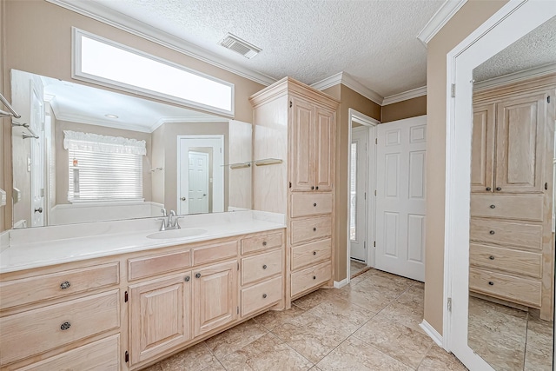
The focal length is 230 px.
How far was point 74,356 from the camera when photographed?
123 cm

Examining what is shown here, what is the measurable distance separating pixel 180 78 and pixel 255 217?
5.32 ft

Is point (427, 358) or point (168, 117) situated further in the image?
point (168, 117)

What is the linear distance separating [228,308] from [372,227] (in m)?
2.53

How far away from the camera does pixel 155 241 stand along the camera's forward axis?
5.01ft

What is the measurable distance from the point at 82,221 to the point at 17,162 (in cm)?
52

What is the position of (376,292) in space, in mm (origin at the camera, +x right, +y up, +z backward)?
(1180, -1278, -2697)

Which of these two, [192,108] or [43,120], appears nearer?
[43,120]

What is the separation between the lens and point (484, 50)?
1.39 m

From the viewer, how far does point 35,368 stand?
1.13 m

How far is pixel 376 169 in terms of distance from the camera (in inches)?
135

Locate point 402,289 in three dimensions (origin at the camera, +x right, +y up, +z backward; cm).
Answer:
(153, -128, -276)

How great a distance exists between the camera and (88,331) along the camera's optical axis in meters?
1.26

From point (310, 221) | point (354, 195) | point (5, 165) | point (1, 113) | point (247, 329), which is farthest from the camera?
point (354, 195)

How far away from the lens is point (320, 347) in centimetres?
176

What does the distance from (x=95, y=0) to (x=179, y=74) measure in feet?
2.32

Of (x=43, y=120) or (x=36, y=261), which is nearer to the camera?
(x=36, y=261)

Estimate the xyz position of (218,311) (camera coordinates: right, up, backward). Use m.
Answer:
(-0.47, -1.00, -1.79)

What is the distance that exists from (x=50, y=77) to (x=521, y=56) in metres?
2.90

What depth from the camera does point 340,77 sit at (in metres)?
2.75

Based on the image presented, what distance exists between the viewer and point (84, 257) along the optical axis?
1243mm

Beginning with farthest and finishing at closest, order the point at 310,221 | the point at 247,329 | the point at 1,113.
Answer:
the point at 310,221 → the point at 247,329 → the point at 1,113

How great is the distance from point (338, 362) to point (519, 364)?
3.27 ft
